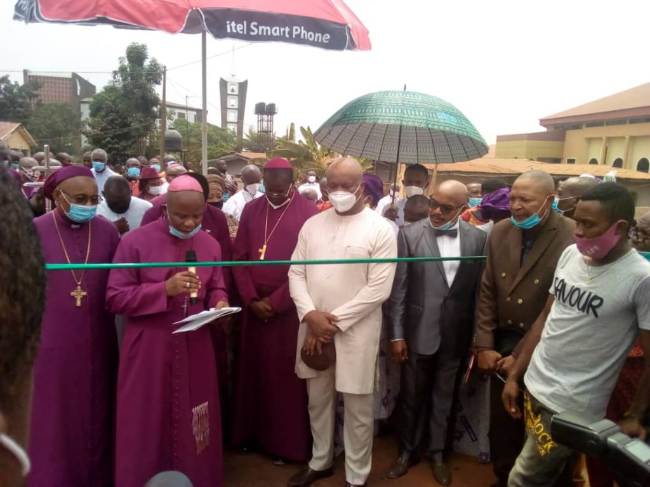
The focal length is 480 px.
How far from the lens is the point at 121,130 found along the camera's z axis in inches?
1145

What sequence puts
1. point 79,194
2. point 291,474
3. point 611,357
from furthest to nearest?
point 291,474 → point 79,194 → point 611,357

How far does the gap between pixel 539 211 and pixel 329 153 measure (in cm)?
2253

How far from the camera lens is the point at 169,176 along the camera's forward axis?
763 cm

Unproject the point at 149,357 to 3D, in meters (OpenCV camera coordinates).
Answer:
(-1.04, 0.68, 2.83)

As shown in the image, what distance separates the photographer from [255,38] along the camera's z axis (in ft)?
11.8

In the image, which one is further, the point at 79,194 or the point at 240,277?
the point at 240,277

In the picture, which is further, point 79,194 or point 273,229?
point 273,229

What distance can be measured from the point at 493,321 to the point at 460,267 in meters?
0.45

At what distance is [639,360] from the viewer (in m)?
2.85

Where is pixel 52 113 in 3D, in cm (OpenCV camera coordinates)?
(-2784, -1332, 4859)

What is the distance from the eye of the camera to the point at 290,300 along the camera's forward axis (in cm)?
354

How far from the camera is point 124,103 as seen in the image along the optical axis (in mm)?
31969

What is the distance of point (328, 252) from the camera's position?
3260 millimetres

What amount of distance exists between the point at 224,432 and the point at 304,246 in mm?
1748

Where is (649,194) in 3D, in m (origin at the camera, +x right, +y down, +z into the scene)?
(13.34, -2.02, 19.55)

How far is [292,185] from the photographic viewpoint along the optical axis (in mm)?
3992

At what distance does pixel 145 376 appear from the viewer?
9.25 ft

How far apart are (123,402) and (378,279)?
173 centimetres

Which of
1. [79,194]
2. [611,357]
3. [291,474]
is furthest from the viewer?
[291,474]

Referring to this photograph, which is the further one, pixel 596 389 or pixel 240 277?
pixel 240 277

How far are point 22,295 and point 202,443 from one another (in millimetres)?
2590

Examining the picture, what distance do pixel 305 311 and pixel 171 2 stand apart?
7.89 ft
